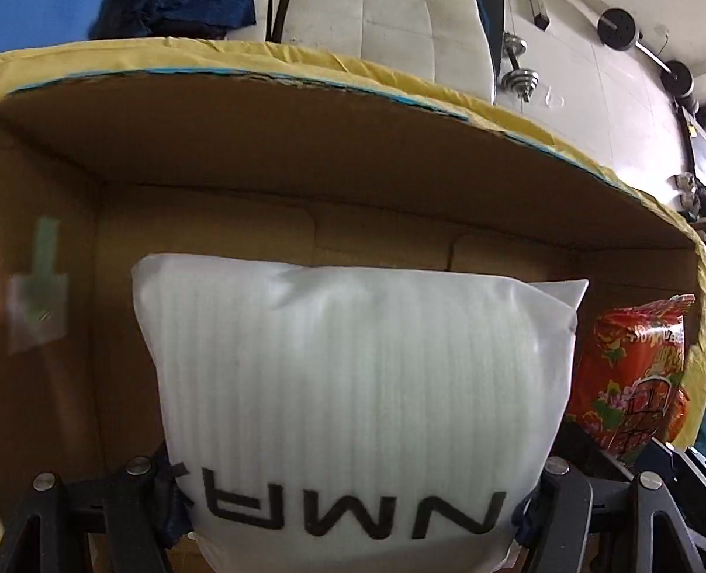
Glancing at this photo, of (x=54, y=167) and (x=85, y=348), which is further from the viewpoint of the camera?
(x=85, y=348)

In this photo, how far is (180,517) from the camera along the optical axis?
0.215 feet

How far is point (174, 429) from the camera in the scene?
2.67 inches

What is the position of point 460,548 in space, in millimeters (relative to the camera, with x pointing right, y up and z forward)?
(28, -66, 70)

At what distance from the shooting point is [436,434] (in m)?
0.07

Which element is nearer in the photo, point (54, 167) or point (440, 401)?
point (440, 401)

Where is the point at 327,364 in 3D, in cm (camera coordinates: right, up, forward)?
(-0.5, -1.5, 6.8)

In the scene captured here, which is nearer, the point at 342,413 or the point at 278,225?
the point at 342,413

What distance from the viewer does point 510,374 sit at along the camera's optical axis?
70 millimetres

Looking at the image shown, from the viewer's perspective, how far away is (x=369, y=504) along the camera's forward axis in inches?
2.64

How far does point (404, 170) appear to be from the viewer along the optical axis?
131 millimetres

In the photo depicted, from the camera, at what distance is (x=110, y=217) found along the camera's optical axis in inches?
6.14

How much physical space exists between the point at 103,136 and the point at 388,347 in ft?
0.39

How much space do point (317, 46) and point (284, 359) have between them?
60.4 centimetres

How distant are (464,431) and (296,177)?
122 millimetres

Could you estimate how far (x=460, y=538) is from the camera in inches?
2.72

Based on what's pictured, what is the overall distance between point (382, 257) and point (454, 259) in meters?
0.05
